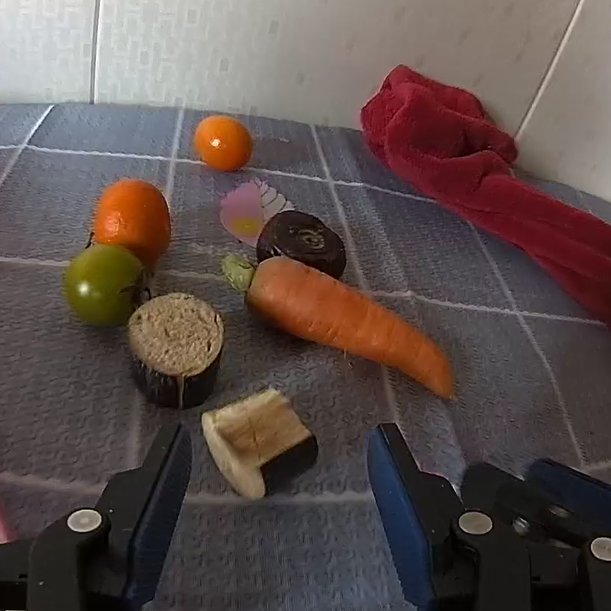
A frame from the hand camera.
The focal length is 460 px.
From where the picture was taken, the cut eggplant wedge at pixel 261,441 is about 13.6 cm away.
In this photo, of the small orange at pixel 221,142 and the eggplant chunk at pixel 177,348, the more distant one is the small orange.
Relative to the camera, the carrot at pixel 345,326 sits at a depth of 18.8 cm.
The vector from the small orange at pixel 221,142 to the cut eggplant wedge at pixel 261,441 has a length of 19.2 cm.
